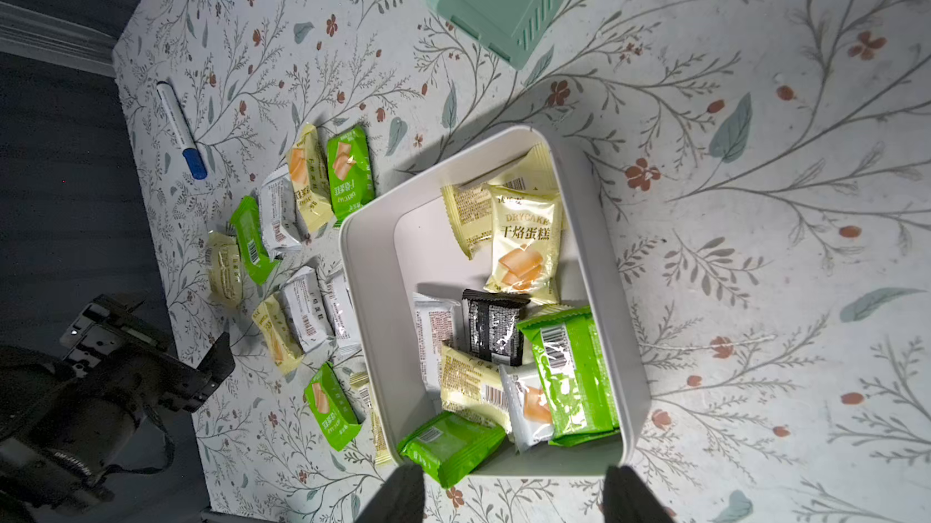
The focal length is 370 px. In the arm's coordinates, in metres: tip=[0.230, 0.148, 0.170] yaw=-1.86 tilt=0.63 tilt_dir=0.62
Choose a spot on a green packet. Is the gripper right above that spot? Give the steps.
Green packet: at (560, 332)
Spot straight below the gripper: (648, 335)
Gap right in the image ≈ -0.037 m
Gap up in the image ≈ 0.008 m
Image right, in the arm's axes = (cos(yaw), sin(yaw)) = (cos(-1.86), sin(-1.86)) = (-0.285, -0.958)
Image up, in the arm's axes = (-sin(yaw), cos(yaw)) = (0.958, -0.285)
Move = gap right · image right + gap up · image up = -0.037 · (-0.285, -0.958) + 0.008 · (0.958, -0.285) = (0.018, 0.033) m
New position = tip + move = (0.230, 0.148) + (0.018, 0.033) = (0.248, 0.181) m
Distance to move = √(0.018² + 0.033²) = 0.038 m
Lined up (within 0.02 m)? 0.038 ≥ 0.02, so no
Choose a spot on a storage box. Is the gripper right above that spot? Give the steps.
Storage box: at (401, 254)
Spot straight below the gripper: (648, 335)
Gap right in the image ≈ -0.211 m
Gap up in the image ≈ 0.042 m
Image right, in the arm's axes = (cos(yaw), sin(yaw)) = (cos(-1.86), sin(-1.86)) = (-0.285, -0.958)
Image up, in the arm's axes = (-sin(yaw), cos(yaw)) = (0.958, -0.285)
Move = gap right · image right + gap up · image up = -0.211 · (-0.285, -0.958) + 0.042 · (0.958, -0.285) = (0.100, 0.190) m
New position = tip + move = (0.230, 0.148) + (0.100, 0.190) = (0.330, 0.338) m
Distance to move = √(0.100² + 0.190²) = 0.215 m
Lined up (within 0.02 m)? 0.215 ≥ 0.02, so no
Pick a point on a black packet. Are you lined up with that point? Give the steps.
Black packet: at (494, 310)
Spot straight below the gripper: (648, 335)
Gap right in the image ≈ -0.100 m
Gap up in the image ≈ 0.009 m
Image right, in the arm's axes = (cos(yaw), sin(yaw)) = (cos(-1.86), sin(-1.86)) = (-0.285, -0.958)
Image up, in the arm's axes = (-sin(yaw), cos(yaw)) = (0.958, -0.285)
Move = gap right · image right + gap up · image up = -0.100 · (-0.285, -0.958) + 0.009 · (0.958, -0.285) = (0.037, 0.093) m
New position = tip + move = (0.230, 0.148) + (0.037, 0.093) = (0.267, 0.241) m
Distance to move = √(0.037² + 0.093²) = 0.100 m
Lined up (within 0.02 m)? 0.100 ≥ 0.02, so no
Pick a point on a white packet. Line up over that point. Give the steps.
White packet: at (279, 229)
Spot straight below the gripper: (648, 335)
Gap right in the image ≈ -0.366 m
Gap up in the image ≈ 0.063 m
Image right, in the arm's axes = (cos(yaw), sin(yaw)) = (cos(-1.86), sin(-1.86)) = (-0.285, -0.958)
Image up, in the arm's axes = (-sin(yaw), cos(yaw)) = (0.958, -0.285)
Move = gap right · image right + gap up · image up = -0.366 · (-0.285, -0.958) + 0.063 · (0.958, -0.285) = (0.165, 0.333) m
New position = tip + move = (0.230, 0.148) + (0.165, 0.333) = (0.395, 0.481) m
Distance to move = √(0.165² + 0.333²) = 0.372 m
Lined up to begin with (within 0.02 m)? 0.372 ≥ 0.02, so no
